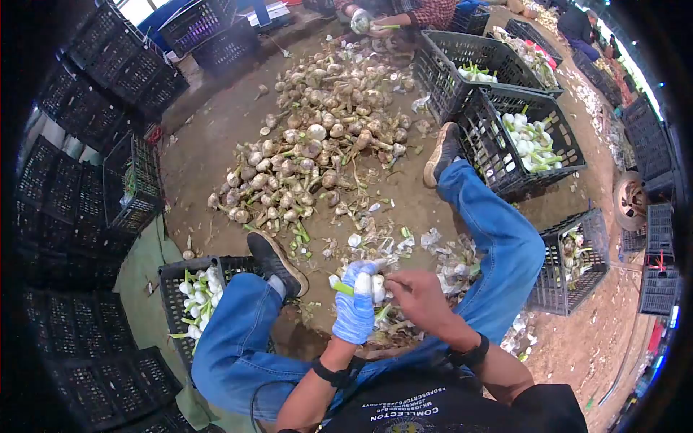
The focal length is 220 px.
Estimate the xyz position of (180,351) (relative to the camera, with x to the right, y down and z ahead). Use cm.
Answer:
(-56.4, 42.9, 47.4)

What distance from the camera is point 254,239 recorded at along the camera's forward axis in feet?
2.180

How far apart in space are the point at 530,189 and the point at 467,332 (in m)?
0.804

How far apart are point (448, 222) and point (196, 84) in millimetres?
1372

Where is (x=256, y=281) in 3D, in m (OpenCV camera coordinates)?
(-0.259, 0.162, 0.559)

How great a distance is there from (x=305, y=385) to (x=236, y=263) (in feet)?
1.383

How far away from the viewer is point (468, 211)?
552 millimetres

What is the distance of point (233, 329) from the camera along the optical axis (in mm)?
372

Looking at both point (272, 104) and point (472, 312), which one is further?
point (272, 104)

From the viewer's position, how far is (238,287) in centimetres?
50.5

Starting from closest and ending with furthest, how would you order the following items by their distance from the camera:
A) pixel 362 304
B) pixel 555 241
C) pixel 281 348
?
pixel 362 304 → pixel 555 241 → pixel 281 348

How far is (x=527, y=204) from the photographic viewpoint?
28.72 inches

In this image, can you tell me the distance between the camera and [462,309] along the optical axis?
417 millimetres

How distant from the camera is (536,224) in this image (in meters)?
0.694

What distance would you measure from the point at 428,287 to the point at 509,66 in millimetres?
1111

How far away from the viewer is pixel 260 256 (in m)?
0.670

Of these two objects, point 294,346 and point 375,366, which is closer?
point 375,366

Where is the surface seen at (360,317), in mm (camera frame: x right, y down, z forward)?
(14, 144, 313)

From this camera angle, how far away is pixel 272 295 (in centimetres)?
56.0

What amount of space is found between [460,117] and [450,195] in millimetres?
303

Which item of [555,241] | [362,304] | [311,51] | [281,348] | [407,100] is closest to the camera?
[362,304]

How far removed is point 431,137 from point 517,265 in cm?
55.6

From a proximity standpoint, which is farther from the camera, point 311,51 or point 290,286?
point 311,51
